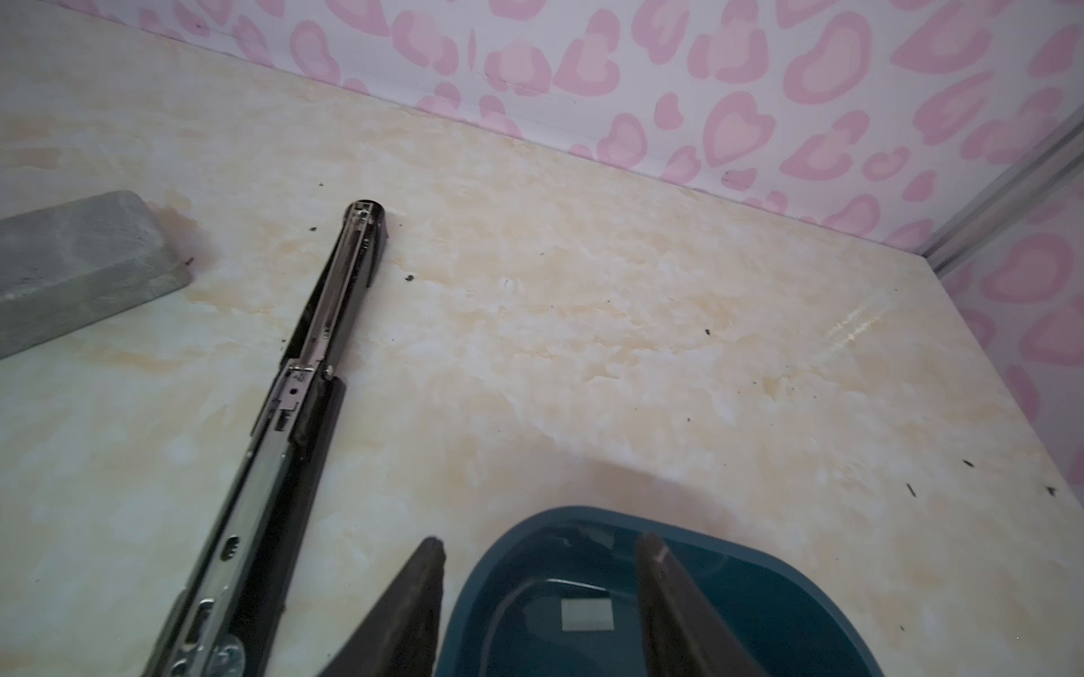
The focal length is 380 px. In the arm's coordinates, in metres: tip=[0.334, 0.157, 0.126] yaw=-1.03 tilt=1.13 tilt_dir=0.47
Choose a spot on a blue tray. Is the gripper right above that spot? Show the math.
Blue tray: at (562, 555)
Going straight down, the gripper lands at: (501, 602)
Error right in the image ≈ 0.026 m
Error up in the image ≈ 0.016 m
Image right, in the arm's axes = (cos(yaw), sin(yaw)) = (cos(-1.03), sin(-1.03)) = (0.515, -0.857)
Image up, in the arm's axes = (-sin(yaw), cos(yaw)) = (0.857, 0.515)
Move = error right · image right + error up · image up = 0.026 · (0.515, -0.857) + 0.016 · (0.857, 0.515) = (0.027, -0.014) m
Goal = tip + move = (0.334, 0.157) + (0.027, -0.014) = (0.361, 0.143) m
Distance to move = √(0.027² + (-0.014)²) = 0.030 m
Lined up (within 0.02 m)? 0.030 ≥ 0.02, so no
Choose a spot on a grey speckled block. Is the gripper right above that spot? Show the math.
Grey speckled block: at (88, 262)
Going straight down, the gripper lands at: (501, 602)
Error right in the image ≈ -0.244 m
Error up in the image ≈ 0.150 m
Image right, in the arm's axes = (cos(yaw), sin(yaw)) = (cos(-1.03), sin(-1.03)) = (0.515, -0.857)
Image up, in the arm's axes = (-sin(yaw), cos(yaw)) = (0.857, 0.515)
Move = error right · image right + error up · image up = -0.244 · (0.515, -0.857) + 0.150 · (0.857, 0.515) = (0.003, 0.286) m
Goal = tip + move = (0.334, 0.157) + (0.003, 0.286) = (0.337, 0.443) m
Distance to move = √(0.003² + 0.286²) = 0.286 m
Lined up (within 0.02 m)? 0.286 ≥ 0.02, so no
